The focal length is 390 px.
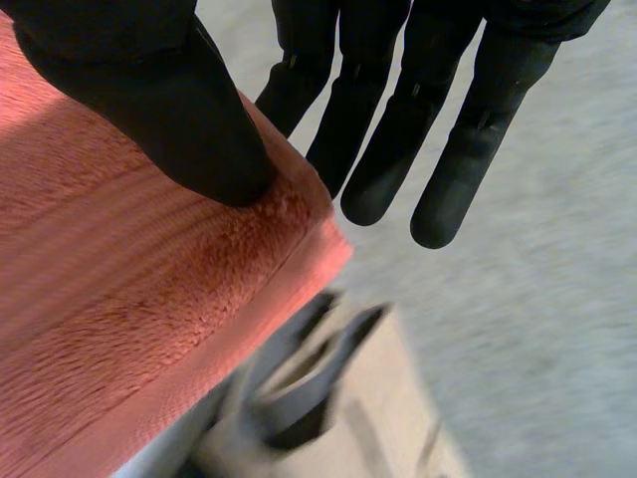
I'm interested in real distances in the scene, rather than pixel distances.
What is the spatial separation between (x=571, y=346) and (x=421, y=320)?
0.704ft

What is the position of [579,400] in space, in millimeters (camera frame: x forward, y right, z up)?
(581, 397, -247)

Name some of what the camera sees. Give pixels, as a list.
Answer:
- towel [130, 319]

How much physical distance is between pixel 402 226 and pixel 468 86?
216mm

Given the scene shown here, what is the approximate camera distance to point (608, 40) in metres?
0.472

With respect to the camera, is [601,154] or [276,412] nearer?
[276,412]

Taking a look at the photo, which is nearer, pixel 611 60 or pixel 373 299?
pixel 611 60

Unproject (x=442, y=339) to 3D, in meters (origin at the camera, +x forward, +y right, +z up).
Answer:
(0.624, 0.203, -0.165)

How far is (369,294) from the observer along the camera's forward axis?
64.4 cm

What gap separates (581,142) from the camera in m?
0.505

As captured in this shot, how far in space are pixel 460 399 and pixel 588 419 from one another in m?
0.182

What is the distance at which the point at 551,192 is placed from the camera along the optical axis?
529 millimetres

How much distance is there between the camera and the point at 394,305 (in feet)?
2.085

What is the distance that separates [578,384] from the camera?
57.7 cm

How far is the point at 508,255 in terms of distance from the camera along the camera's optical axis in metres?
0.565

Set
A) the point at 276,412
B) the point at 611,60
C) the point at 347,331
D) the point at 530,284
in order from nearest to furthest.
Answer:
the point at 276,412, the point at 347,331, the point at 611,60, the point at 530,284

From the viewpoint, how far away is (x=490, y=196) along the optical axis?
554 mm

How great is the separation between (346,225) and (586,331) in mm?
378
